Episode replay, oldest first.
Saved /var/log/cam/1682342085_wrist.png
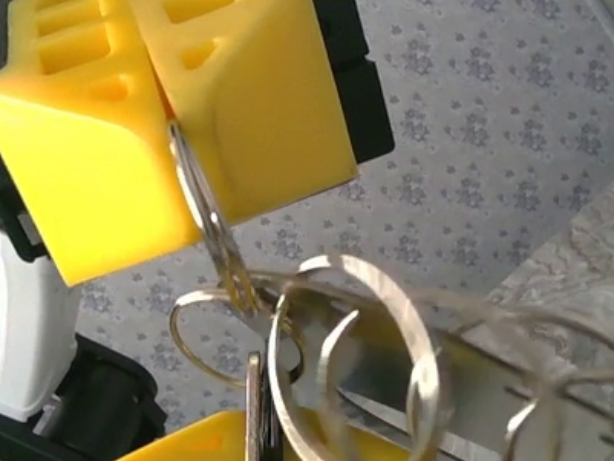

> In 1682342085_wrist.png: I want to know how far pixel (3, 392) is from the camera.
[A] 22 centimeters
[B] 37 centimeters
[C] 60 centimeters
B
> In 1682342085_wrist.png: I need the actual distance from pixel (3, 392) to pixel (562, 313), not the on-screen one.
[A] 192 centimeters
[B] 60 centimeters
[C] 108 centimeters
B
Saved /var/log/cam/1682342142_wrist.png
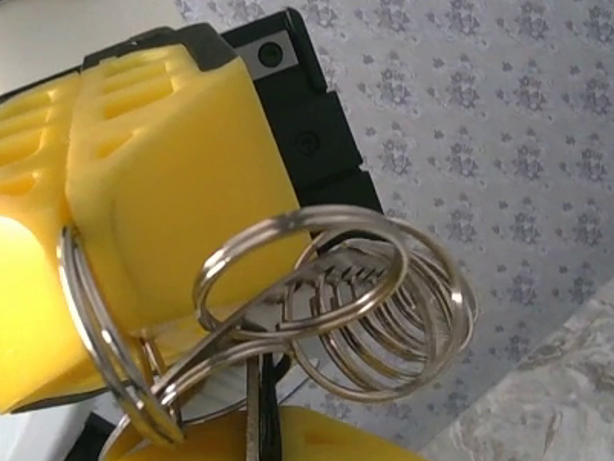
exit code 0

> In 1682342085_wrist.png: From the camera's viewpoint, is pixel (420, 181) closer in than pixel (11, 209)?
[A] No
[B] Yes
A
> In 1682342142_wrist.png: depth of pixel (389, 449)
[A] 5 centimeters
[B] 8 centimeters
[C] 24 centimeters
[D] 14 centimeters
B
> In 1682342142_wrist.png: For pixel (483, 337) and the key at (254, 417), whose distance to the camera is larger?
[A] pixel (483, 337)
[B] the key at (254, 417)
A
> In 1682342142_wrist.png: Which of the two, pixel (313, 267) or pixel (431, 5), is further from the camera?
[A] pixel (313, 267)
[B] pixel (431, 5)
B
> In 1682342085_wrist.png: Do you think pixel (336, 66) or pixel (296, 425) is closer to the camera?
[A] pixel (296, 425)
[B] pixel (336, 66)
A
